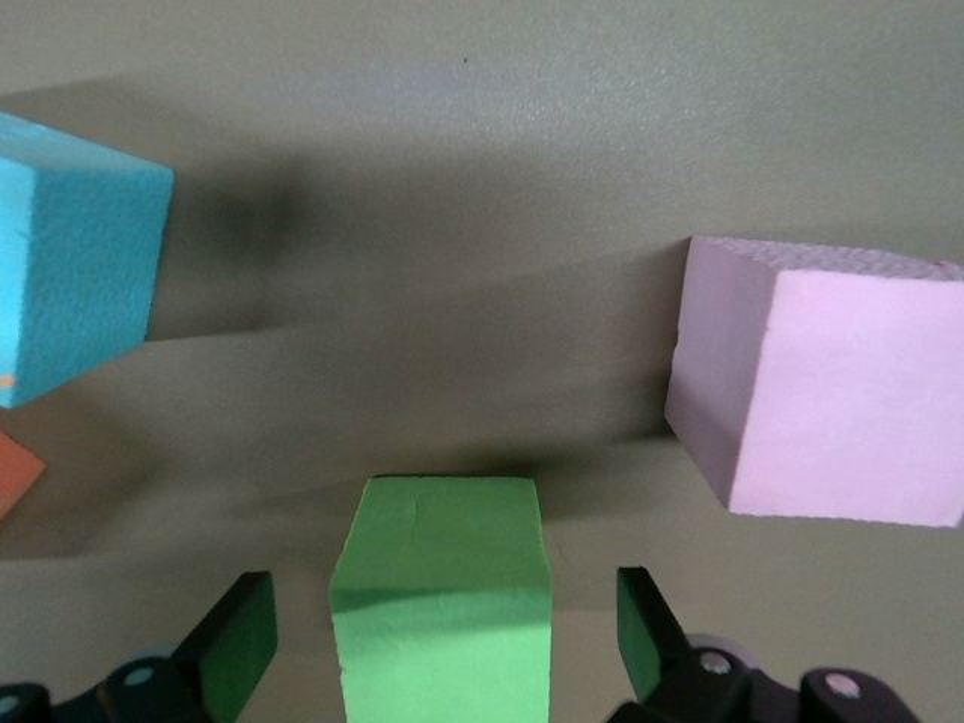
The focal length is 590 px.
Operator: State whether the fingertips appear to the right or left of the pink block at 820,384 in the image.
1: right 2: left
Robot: 2
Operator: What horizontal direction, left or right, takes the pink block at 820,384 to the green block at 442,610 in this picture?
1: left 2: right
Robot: 1
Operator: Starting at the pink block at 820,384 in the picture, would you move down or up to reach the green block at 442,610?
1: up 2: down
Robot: 2
